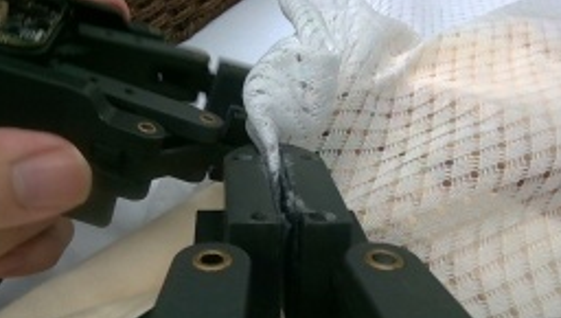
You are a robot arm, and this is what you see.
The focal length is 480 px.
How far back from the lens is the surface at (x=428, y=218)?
The camera is 13.4 centimetres from the surface at (x=428, y=218).
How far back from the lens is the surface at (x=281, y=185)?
The camera is 10.0 centimetres from the surface at (x=281, y=185).
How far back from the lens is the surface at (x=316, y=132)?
The camera is 14.2 centimetres from the surface at (x=316, y=132).
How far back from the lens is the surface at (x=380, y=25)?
The camera is 16.4 centimetres from the surface at (x=380, y=25).
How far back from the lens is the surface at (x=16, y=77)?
The camera is 12.0 centimetres from the surface at (x=16, y=77).
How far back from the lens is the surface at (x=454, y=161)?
The camera is 14.0 centimetres from the surface at (x=454, y=161).
